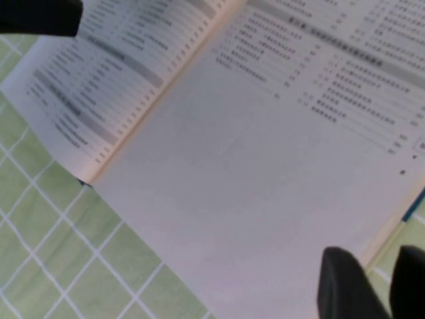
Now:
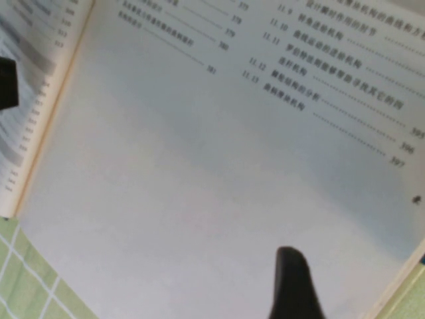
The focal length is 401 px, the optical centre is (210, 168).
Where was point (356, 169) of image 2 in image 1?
[367, 155]
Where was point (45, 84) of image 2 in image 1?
[151, 92]
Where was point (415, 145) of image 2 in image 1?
[401, 143]
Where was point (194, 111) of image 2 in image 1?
[260, 119]
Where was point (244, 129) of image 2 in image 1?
[295, 131]
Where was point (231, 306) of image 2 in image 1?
[273, 241]
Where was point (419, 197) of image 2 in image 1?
[404, 171]
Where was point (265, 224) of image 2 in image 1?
[304, 187]
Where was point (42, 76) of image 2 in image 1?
[150, 87]
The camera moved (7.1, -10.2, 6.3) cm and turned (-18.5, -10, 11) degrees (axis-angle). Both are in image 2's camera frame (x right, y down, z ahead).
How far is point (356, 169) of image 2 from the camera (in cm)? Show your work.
Match in image 1: (367, 155)
Lens distortion: small
Corrected for the turn = (367, 155) rotated by (18.5, 10, -11) degrees = (452, -32)
Shift in y = -32 - 169 = -201 px
Pixels from centre = -32 - 168 = -200 px
Depth = (focal length · move down - pixels from centre · move ahead) / shift = (401 · (-10.2) - (-200) · 6.3) / (-201) = (-4090.2 - (-1260)) / (-201) = -2830.2 / (-201) = 14.1 cm
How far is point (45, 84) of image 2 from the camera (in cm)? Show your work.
Match in image 1: (151, 92)
Lens distortion: small
Corrected for the turn = (151, 92) rotated by (18.5, 10, -11) degrees = (191, -46)
Shift in x = 191 - 45 = 146 px
Pixels from centre = 191 - 210 = -19 px
Depth = (focal length · move right - pixels from centre · move ahead) / shift = (401 · 7.1 - (-19) · 6.3) / 146 = (2847.1 - (-119.7)) / 146 = 2966.8 / 146 = 20.3 cm
